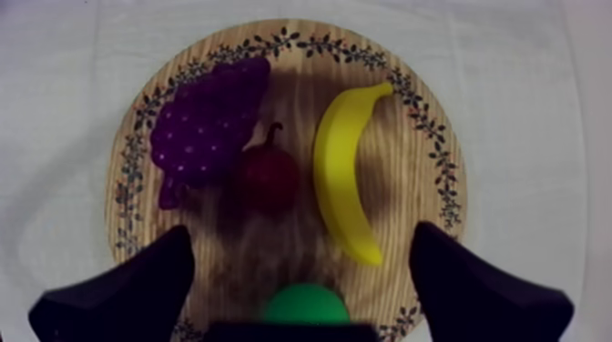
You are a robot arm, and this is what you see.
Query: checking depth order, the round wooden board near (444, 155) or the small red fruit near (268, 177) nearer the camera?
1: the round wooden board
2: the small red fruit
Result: 2
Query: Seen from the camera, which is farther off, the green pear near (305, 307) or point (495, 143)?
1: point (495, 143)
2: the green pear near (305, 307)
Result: 1
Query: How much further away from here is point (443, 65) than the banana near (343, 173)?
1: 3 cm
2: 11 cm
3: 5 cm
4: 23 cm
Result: 3
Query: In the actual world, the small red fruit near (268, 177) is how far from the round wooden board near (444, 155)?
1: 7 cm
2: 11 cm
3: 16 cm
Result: 3
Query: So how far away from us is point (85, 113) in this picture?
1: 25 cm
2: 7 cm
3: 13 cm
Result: 1
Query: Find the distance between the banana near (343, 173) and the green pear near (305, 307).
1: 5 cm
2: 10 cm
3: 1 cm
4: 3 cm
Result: 2
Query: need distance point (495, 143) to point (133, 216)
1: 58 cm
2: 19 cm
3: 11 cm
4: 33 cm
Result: 4
